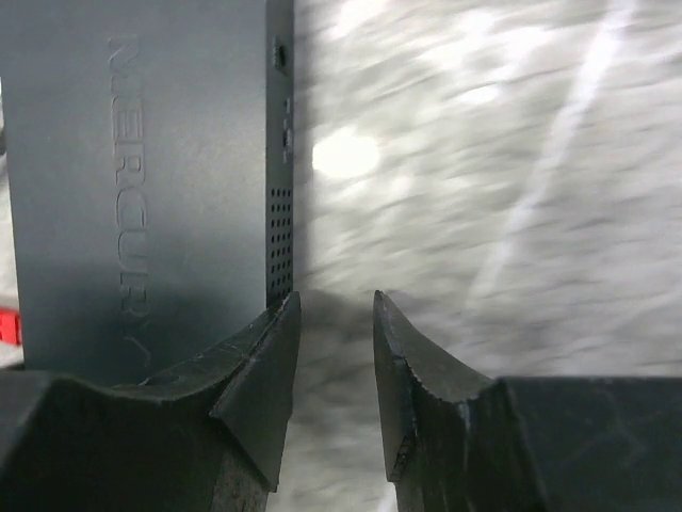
How much do the fingers need to go left or right to get in line with the dark grey rectangular switch box located at (150, 109)? Report lengths in m. Just the number. Use signs: + is left. -> 0.059
How far in the gripper's pointing direction does the dark grey rectangular switch box located at (150, 109) lie beyond the fingertips? Report lengths in m. Just the number. -> 0.040
